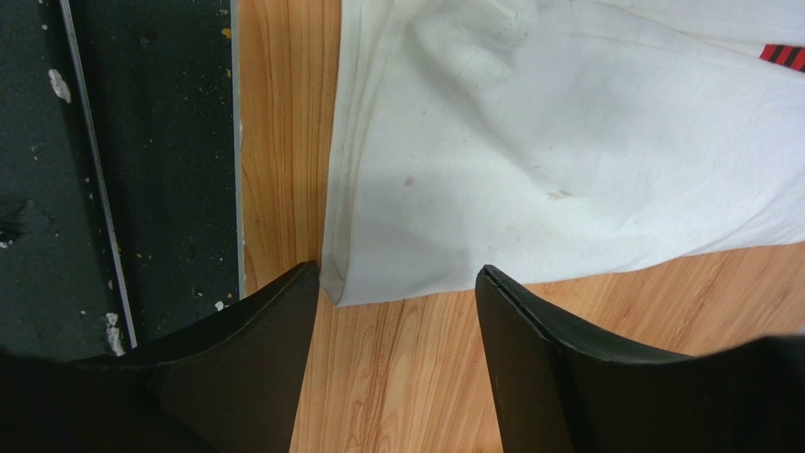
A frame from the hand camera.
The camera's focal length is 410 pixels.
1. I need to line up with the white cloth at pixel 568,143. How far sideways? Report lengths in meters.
Right: 0.071 m.
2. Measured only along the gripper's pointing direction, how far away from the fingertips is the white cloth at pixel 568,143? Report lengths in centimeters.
Approx. 5.0 cm.
